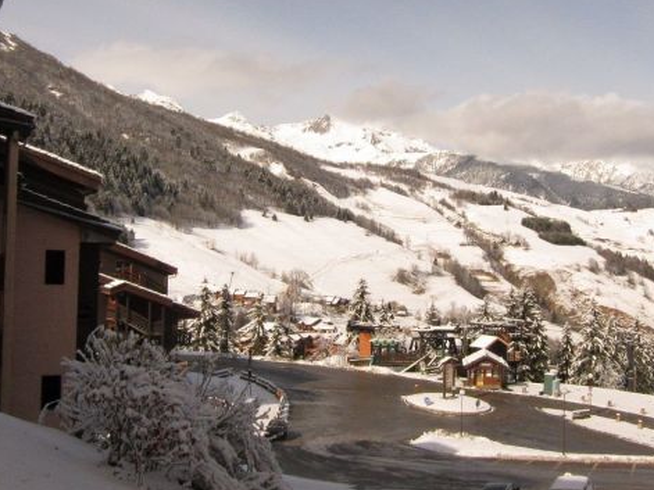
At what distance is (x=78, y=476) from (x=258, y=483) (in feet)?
11.2

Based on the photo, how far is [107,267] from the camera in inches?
1815

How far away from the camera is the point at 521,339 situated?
69.9m

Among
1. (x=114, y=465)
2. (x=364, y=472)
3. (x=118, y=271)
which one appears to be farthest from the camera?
(x=118, y=271)

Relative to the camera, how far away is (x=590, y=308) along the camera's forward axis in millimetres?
78488

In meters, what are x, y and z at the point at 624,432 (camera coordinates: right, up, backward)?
(15.52, -9.74, -46.43)

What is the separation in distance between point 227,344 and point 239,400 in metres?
59.9

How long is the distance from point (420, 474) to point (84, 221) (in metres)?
15.5

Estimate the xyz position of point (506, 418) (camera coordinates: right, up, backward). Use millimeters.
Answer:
(10035, -9662, -49877)

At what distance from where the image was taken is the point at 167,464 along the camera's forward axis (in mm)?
13501

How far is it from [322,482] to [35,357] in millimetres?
8980

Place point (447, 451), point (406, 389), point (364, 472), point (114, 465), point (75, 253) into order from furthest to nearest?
1. point (406, 389)
2. point (447, 451)
3. point (364, 472)
4. point (75, 253)
5. point (114, 465)

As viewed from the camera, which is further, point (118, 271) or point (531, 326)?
point (531, 326)

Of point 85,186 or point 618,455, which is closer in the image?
point 85,186

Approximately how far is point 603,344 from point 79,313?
185 feet

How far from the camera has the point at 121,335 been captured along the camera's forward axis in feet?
53.2

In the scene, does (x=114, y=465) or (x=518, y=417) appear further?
(x=518, y=417)

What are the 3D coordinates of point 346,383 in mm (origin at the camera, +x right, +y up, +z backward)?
(1401, -9805, -63457)

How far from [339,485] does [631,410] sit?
1381 inches

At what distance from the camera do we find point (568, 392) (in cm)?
6286

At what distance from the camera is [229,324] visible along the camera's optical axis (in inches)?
3006

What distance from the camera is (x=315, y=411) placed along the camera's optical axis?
158 ft

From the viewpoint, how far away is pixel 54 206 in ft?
78.7
